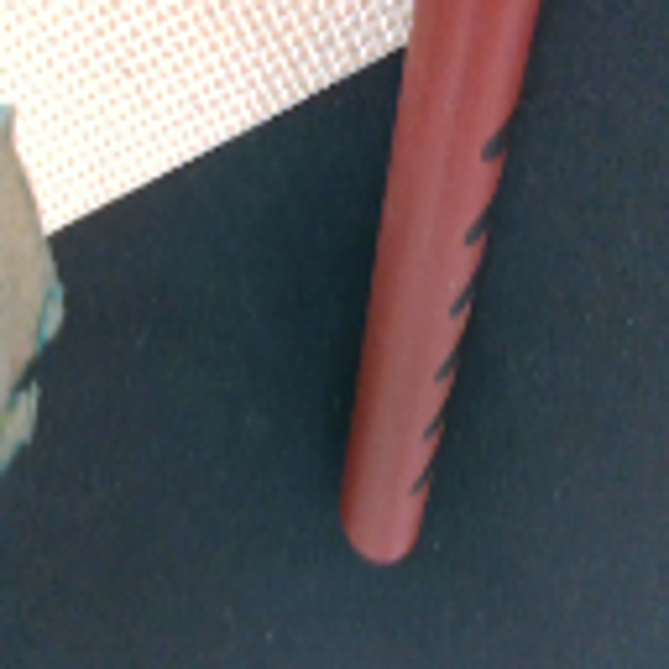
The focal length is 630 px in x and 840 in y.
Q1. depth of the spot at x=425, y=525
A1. 14.4 cm

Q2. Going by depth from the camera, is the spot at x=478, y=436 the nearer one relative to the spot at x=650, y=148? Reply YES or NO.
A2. NO

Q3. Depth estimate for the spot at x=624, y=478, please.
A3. 14.1 cm

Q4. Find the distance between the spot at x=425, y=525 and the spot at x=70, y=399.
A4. 7.8 cm

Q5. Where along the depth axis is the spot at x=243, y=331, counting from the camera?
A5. 12.3 cm

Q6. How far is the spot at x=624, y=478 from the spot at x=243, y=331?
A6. 8.7 cm

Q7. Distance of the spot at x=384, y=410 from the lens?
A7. 11.5 cm

